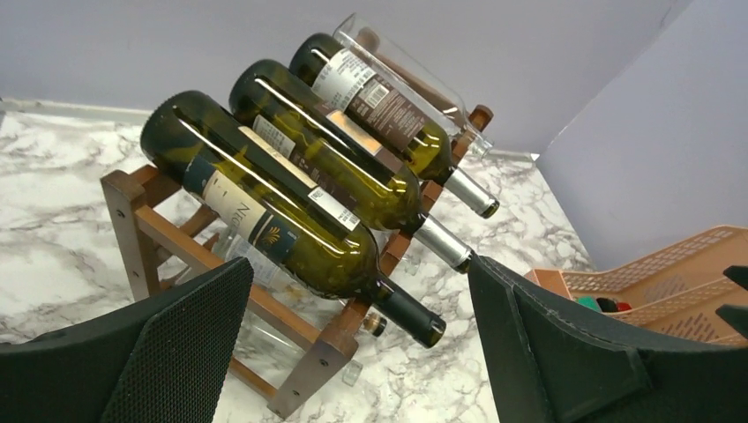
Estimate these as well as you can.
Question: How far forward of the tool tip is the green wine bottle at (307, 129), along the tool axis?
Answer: 21 cm

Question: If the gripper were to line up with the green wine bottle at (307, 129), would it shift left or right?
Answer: left

